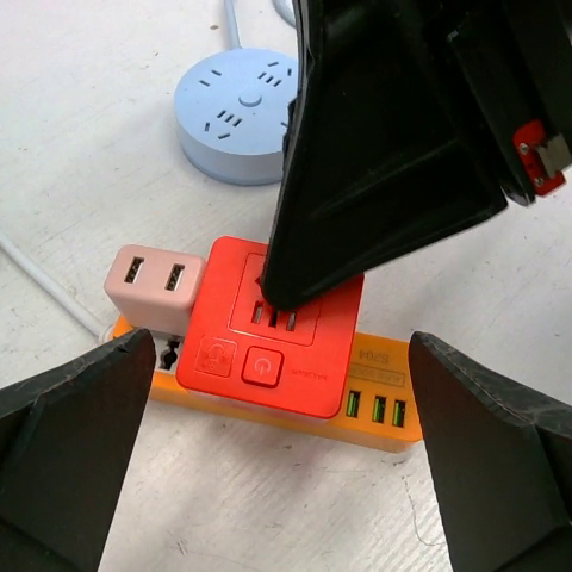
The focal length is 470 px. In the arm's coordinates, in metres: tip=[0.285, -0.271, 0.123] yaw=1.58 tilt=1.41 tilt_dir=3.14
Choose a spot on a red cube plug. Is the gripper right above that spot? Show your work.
Red cube plug: pixel (269, 324)
Where the gripper would land: (278, 358)
Gap right in the picture ≈ -0.004 m
Gap up in the picture ≈ 0.014 m
Picture right, in the arm's axes = (cos(yaw), sin(yaw)) = (cos(1.58), sin(1.58)) = (-0.009, 1.000)
Picture up, in the arm's axes = (-sin(yaw), cos(yaw)) = (-1.000, -0.009)
Move = gap right × picture right + gap up × picture up = -0.004 × (-0.009, 1.000) + 0.014 × (-1.000, -0.009) = (-0.014, -0.004) m
Goal = tip + move = (0.285, -0.271) + (-0.014, -0.004) = (0.271, -0.275) m
Length of the move = √((-0.014)² + (-0.004)²) = 0.015 m
Lined up (within 0.02 m)? 0.015 < 0.02, so yes
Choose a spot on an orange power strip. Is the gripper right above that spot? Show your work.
Orange power strip: pixel (383, 405)
Where the gripper would land: (278, 358)
Gap right in the picture ≈ 0.051 m
Gap up in the picture ≈ 0.004 m
Picture right, in the arm's axes = (cos(yaw), sin(yaw)) = (cos(1.58), sin(1.58)) = (-0.009, 1.000)
Picture up, in the arm's axes = (-sin(yaw), cos(yaw)) = (-1.000, -0.009)
Move = gap right × picture right + gap up × picture up = 0.051 × (-0.009, 1.000) + 0.004 × (-1.000, -0.009) = (-0.004, 0.051) m
Goal = tip + move = (0.285, -0.271) + (-0.004, 0.051) = (0.281, -0.220) m
Length of the move = √((-0.004)² + 0.051²) = 0.051 m
Lined up (within 0.02 m)? 0.051 ≥ 0.02, so no
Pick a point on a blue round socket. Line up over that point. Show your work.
Blue round socket: pixel (236, 113)
Where the gripper would land: (278, 358)
Gap right in the picture ≈ -0.030 m
Gap up in the picture ≈ 0.188 m
Picture right, in the arm's axes = (cos(yaw), sin(yaw)) = (cos(1.58), sin(1.58)) = (-0.009, 1.000)
Picture up, in the arm's axes = (-sin(yaw), cos(yaw)) = (-1.000, -0.009)
Move = gap right × picture right + gap up × picture up = -0.030 × (-0.009, 1.000) + 0.188 × (-1.000, -0.009) = (-0.188, -0.032) m
Goal = tip + move = (0.285, -0.271) + (-0.188, -0.032) = (0.097, -0.303) m
Length of the move = √((-0.188)² + (-0.032)²) = 0.191 m
Lined up before the move (within 0.02 m)? 0.191 ≥ 0.02, so no
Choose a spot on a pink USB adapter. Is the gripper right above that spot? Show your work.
Pink USB adapter: pixel (154, 283)
Where the gripper would land: (278, 358)
Gap right in the picture ≈ -0.052 m
Gap up in the picture ≈ 0.037 m
Picture right, in the arm's axes = (cos(yaw), sin(yaw)) = (cos(1.58), sin(1.58)) = (-0.009, 1.000)
Picture up, in the arm's axes = (-sin(yaw), cos(yaw)) = (-1.000, -0.009)
Move = gap right × picture right + gap up × picture up = -0.052 × (-0.009, 1.000) + 0.037 × (-1.000, -0.009) = (-0.037, -0.052) m
Goal = tip + move = (0.285, -0.271) + (-0.037, -0.052) = (0.248, -0.323) m
Length of the move = √((-0.037)² + (-0.052)²) = 0.064 m
Lined up (within 0.02 m)? 0.064 ≥ 0.02, so no
